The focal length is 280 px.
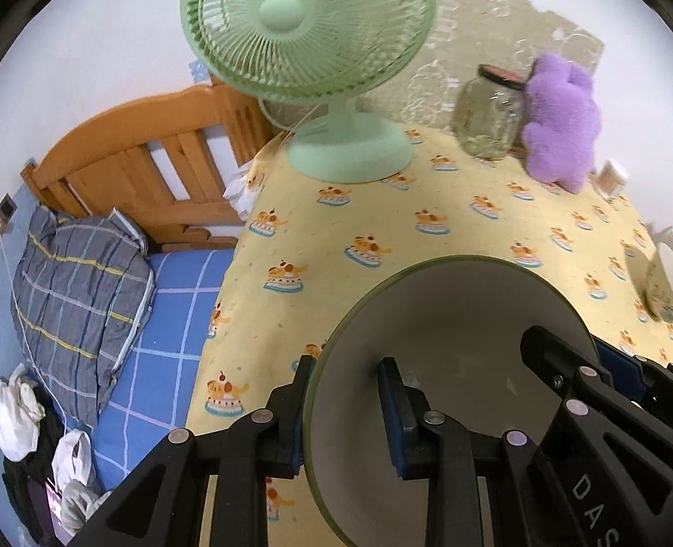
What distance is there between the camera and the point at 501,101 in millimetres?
264

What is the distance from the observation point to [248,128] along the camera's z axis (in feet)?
1.340

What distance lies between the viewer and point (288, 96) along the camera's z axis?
22.7 cm

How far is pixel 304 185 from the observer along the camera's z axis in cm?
32.3

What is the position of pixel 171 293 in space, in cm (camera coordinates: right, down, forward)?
(-40.3, 4.2, 59.2)

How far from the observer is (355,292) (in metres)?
0.241

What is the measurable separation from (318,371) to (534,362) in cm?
9.2

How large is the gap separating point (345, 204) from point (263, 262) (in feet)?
0.363

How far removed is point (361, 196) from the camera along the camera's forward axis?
0.307 metres

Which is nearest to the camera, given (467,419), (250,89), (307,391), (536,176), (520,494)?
(520,494)

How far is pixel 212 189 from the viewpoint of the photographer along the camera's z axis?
21.75 inches

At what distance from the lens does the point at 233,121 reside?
1.307ft

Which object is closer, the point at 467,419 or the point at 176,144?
the point at 467,419

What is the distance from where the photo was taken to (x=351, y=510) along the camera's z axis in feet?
0.227

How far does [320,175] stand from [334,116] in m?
0.082

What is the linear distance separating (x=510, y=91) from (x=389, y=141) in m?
0.185

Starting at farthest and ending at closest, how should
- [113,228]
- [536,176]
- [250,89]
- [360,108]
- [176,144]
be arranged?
[113,228] → [176,144] → [360,108] → [536,176] → [250,89]

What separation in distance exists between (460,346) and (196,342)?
544mm

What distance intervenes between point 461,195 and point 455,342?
0.249 metres

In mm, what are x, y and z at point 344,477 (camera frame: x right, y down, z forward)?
(2, 71, 78)

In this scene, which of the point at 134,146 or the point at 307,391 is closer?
the point at 307,391

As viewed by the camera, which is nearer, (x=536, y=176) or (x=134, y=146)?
(x=536, y=176)

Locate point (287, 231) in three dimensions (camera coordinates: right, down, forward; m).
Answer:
(-0.050, -0.043, 0.280)
